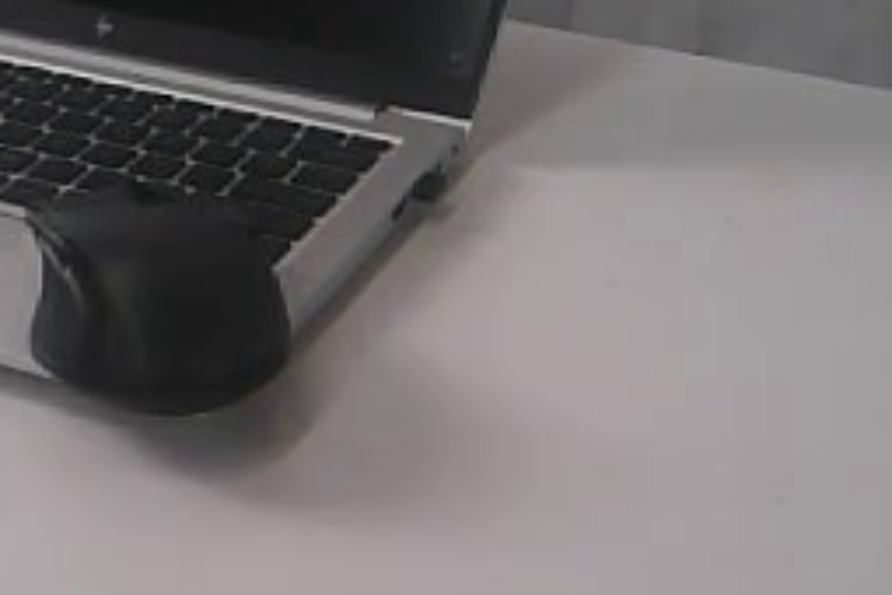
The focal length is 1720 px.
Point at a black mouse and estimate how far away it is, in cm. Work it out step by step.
Location: (159, 299)
Opposite edges: (36, 304), (285, 304)
Size in the image = 285 - 36 = 249 px
Real size ~ 6.7 cm
Depth = focal length * real size / size in the image = 1720 * 6.7 / 249 = 46.3 cm
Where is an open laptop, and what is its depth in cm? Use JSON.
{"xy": [47, 92], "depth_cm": 61.8}
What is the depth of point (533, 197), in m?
0.596
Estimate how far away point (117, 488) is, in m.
0.440
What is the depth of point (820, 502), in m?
0.450
